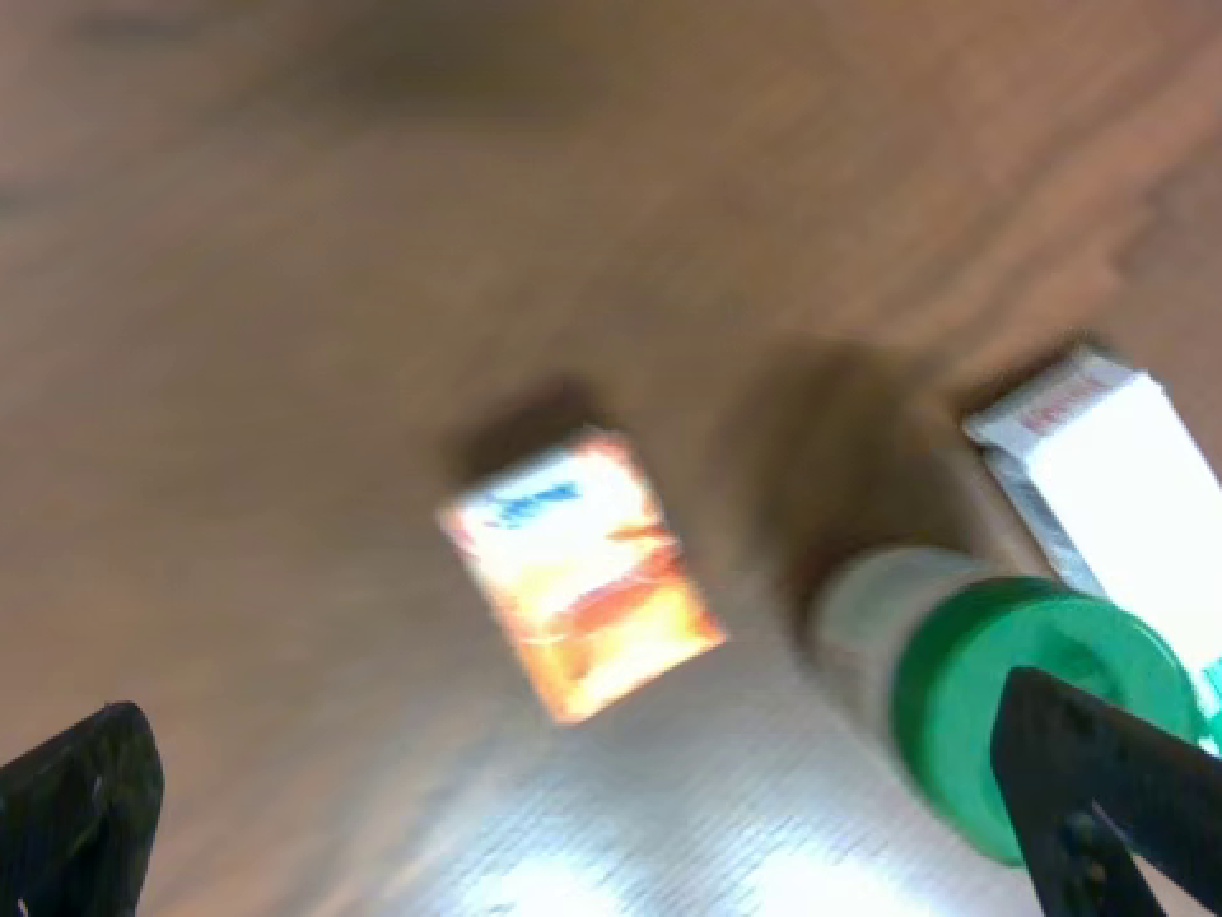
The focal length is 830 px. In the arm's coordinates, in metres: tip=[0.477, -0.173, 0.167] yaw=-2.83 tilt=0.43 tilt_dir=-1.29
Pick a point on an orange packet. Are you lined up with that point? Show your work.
Orange packet: pixel (566, 543)
Spot straight below the gripper: (549, 574)
Error right in the image ≈ 0.005 m
Error up in the image ≈ 0.009 m
Image right, in the arm's axes = (cos(yaw), sin(yaw)) = (cos(-2.83), sin(-2.83)) = (-0.952, -0.307)
Image up, in the arm's axes = (-sin(yaw), cos(yaw)) = (0.307, -0.952)
Move = error right · image right + error up · image up = 0.005 · (-0.952, -0.307) + 0.009 · (0.307, -0.952) = (-0.002, -0.010) m
Target = tip + move = (0.477, -0.173) + (-0.002, -0.010) = (0.475, -0.183) m
Length of the move = √((-0.002)² + (-0.010)²) = 0.010 m
Lined up (within 0.02 m)? 0.010 < 0.02, so yes
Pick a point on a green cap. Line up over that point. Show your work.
Green cap: pixel (1011, 622)
Spot straight below the gripper: (549, 574)
Error right in the image ≈ 0.108 m
Error up in the image ≈ -0.003 m
Image right, in the arm's axes = (cos(yaw), sin(yaw)) = (cos(-2.83), sin(-2.83)) = (-0.952, -0.307)
Image up, in the arm's axes = (-sin(yaw), cos(yaw)) = (0.307, -0.952)
Move = error right · image right + error up · image up = 0.108 · (-0.952, -0.307) + (-0.003) · (0.307, -0.952) = (-0.104, -0.030) m
Target = tip + move = (0.477, -0.173) + (-0.104, -0.030) = (0.373, -0.203) m
Length of the move = √((-0.104)² + (-0.030)²) = 0.108 m
Lined up to begin with (within 0.02 m)? 0.108 ≥ 0.02, so no
